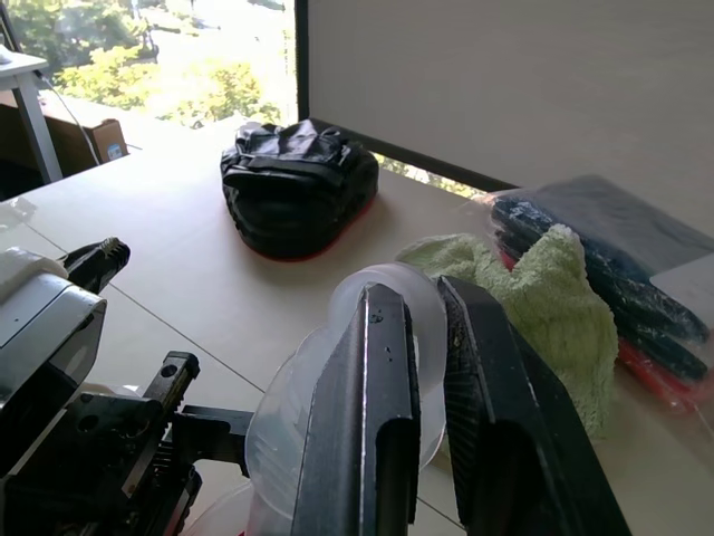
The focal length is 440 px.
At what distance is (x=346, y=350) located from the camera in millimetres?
72

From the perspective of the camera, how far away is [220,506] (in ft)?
0.864

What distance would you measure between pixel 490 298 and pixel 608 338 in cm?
29.6

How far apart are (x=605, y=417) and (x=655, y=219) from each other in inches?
9.21

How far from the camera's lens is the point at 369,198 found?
0.590m

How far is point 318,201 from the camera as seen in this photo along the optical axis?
1.581ft

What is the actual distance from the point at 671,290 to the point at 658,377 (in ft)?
0.227

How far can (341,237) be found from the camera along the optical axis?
1.711 ft

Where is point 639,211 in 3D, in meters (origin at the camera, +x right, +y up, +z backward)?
(0.295, 0.055, -0.448)

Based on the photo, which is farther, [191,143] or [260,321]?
[191,143]

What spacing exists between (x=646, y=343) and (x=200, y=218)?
19.12 inches

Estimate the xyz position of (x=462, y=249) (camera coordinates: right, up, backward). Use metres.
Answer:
(0.102, 0.015, -0.410)

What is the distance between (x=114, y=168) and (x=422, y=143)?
53.8 cm

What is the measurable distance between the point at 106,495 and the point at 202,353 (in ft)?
0.853

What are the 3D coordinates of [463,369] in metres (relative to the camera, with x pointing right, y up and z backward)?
(0.018, -0.017, -0.072)

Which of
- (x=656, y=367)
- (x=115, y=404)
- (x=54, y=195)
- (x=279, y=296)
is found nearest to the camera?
(x=115, y=404)

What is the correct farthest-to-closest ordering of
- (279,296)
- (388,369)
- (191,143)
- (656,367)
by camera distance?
1. (191,143)
2. (279,296)
3. (656,367)
4. (388,369)

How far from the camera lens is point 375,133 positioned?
900 mm

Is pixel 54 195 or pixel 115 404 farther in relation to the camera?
pixel 54 195

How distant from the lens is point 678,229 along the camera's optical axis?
425 mm

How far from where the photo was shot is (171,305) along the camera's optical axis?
420 millimetres

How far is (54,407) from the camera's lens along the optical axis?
11.8 cm
